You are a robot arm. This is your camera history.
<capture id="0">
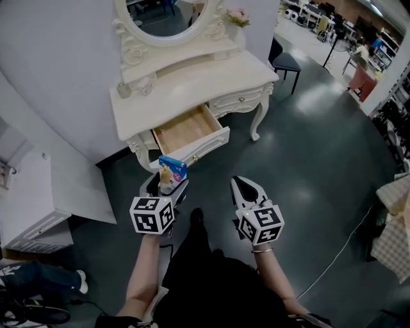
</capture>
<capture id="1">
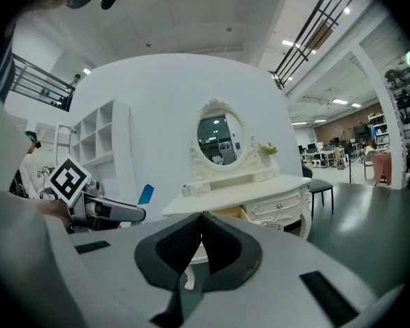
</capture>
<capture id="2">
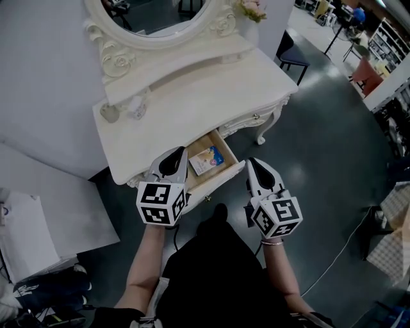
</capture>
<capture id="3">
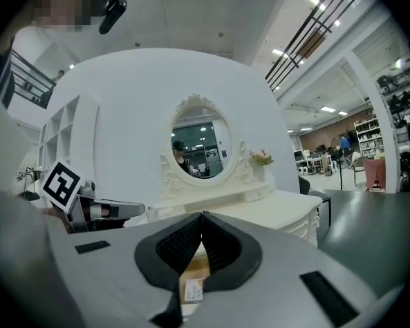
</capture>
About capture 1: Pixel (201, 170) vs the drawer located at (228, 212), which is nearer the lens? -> the drawer located at (228, 212)
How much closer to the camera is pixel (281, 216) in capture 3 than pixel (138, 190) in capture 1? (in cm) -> 64.8 cm
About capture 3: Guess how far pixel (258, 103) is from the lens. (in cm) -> about 81.9 cm
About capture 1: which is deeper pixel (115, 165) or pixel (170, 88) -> pixel (170, 88)
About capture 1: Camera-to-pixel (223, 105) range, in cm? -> about 92.2 cm
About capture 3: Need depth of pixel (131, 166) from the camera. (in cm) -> about 68.2 cm
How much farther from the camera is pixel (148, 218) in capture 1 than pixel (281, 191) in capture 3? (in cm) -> 37.8 cm
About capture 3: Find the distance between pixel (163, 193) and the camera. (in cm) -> about 67.4 cm
